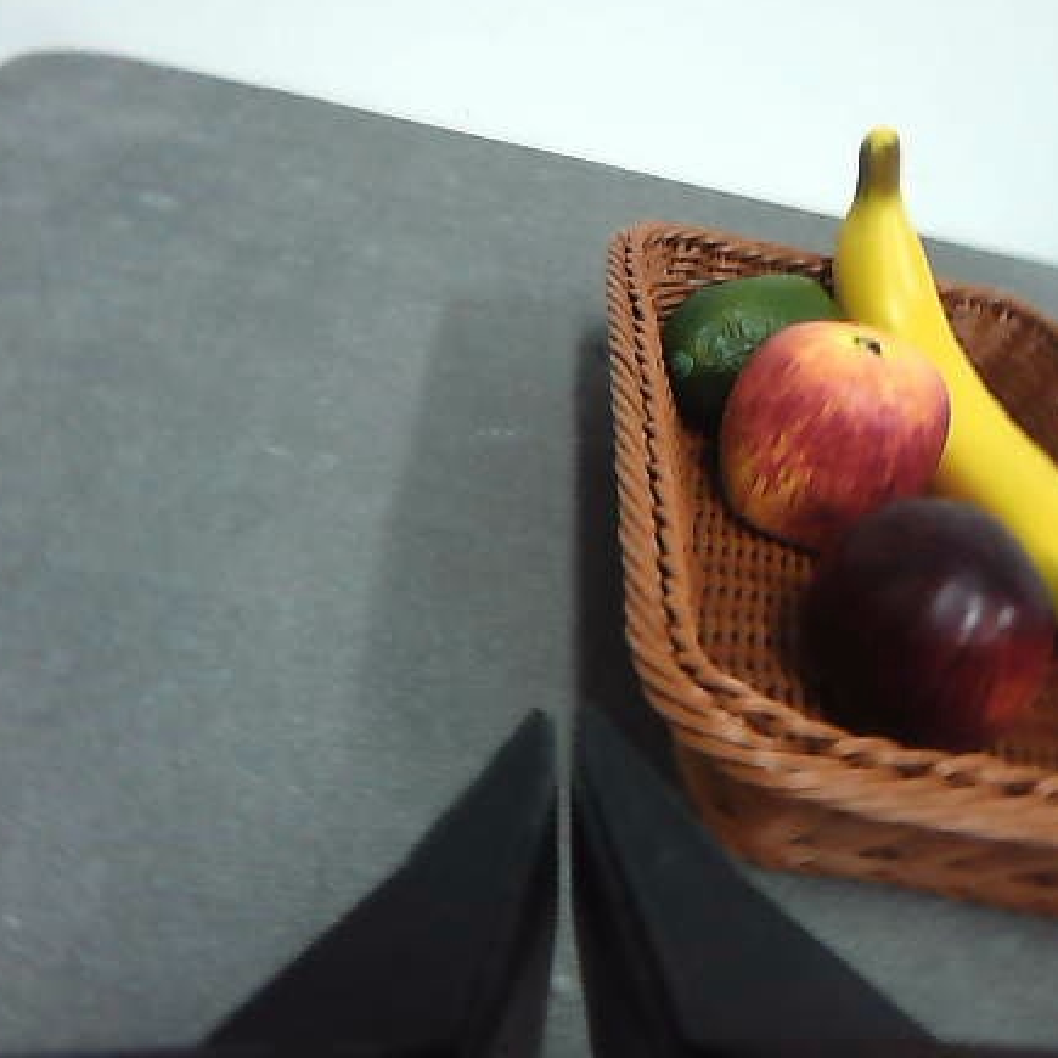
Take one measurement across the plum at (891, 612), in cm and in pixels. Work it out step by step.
Real span ~ 6.4 cm
Edge pixels: (805, 589), (1051, 656)
Span in pixels = sqrt((1051 - 805)**2 + (656 - 589)**2) = 255 px
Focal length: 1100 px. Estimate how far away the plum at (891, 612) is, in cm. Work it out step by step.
Distance = focal length * real span / span in pixels = 1100 * 6.4 / 255 = 27.6 cm
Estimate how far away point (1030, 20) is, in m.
0.663
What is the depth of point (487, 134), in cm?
69.9
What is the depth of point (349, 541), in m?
0.333
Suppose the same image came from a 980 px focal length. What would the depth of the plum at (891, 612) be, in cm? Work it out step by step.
Distance = focal length * real span / span in pixels = 980 * 6.4 / 255 = 24.6 cm
